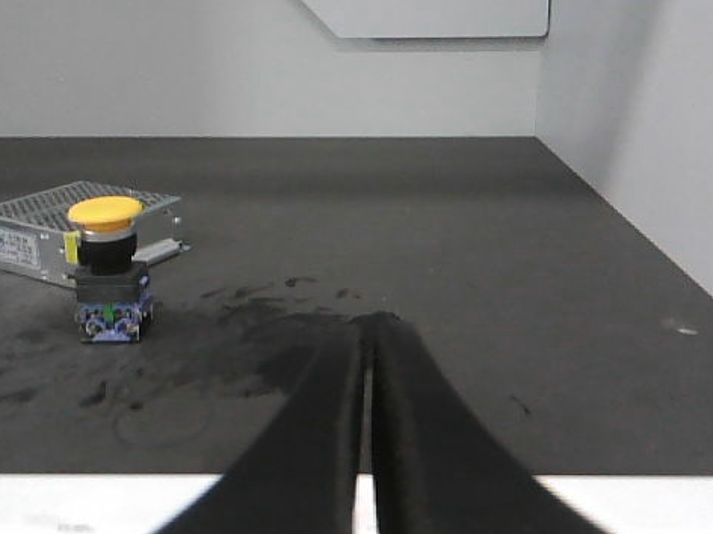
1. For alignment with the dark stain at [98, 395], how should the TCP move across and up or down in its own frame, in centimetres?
The sideways and vertical offset from the gripper's axis to the dark stain at [98, 395] is 12.8 centimetres to the left and 15.4 centimetres down.
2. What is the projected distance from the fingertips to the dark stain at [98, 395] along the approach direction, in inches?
That'd be 8.1 inches.
